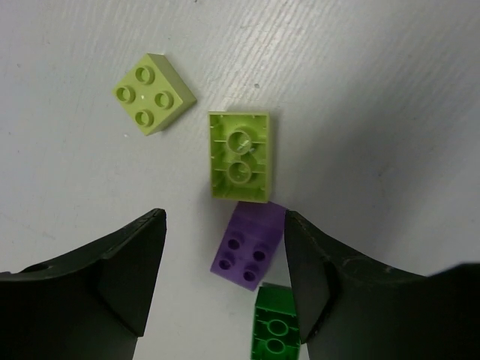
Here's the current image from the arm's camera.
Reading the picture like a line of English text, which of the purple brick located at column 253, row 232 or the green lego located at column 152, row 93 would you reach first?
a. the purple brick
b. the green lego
b
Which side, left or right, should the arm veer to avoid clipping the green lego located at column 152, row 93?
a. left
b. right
b
